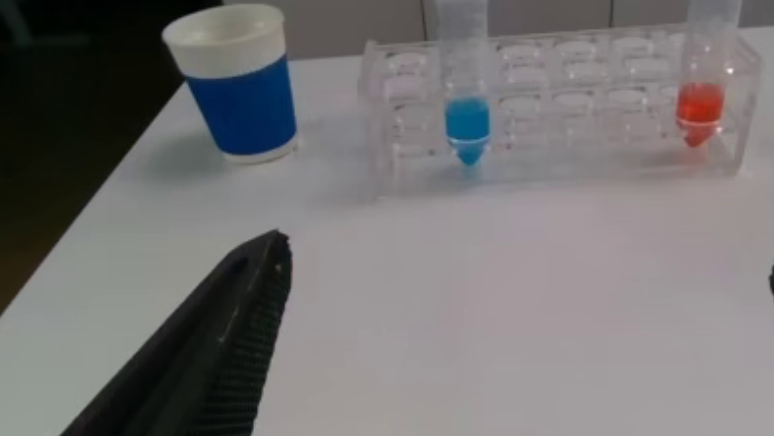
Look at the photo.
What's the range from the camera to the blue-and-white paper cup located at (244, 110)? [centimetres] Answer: ~42.9 centimetres.
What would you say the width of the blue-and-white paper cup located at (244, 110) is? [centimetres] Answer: ~6.2 centimetres.
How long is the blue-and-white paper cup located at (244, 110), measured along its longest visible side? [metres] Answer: ~0.108 metres.
